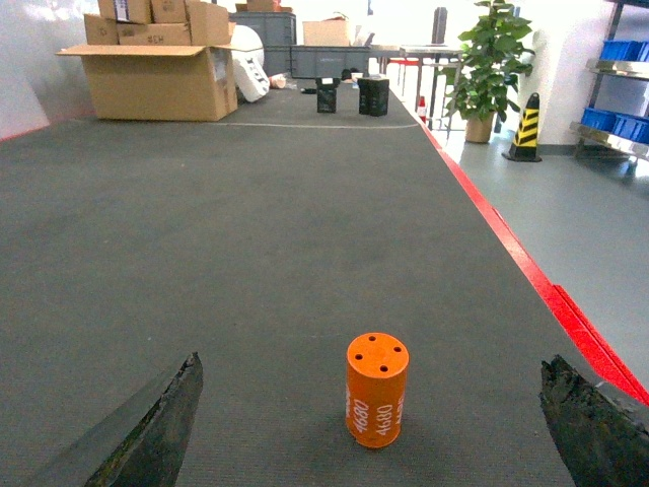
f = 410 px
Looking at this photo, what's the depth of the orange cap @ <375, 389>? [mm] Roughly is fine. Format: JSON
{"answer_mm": 275}

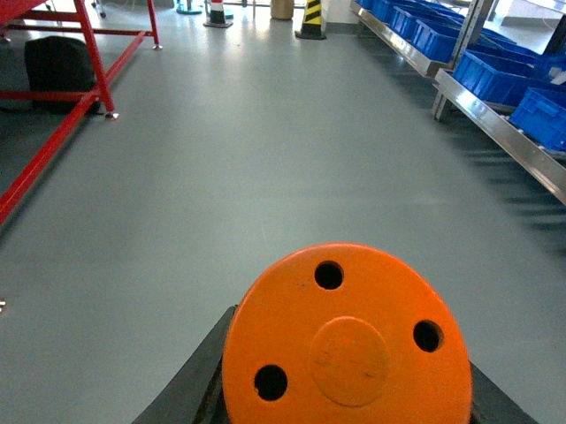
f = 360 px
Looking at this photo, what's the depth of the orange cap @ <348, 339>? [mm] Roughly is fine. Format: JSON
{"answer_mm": 63}

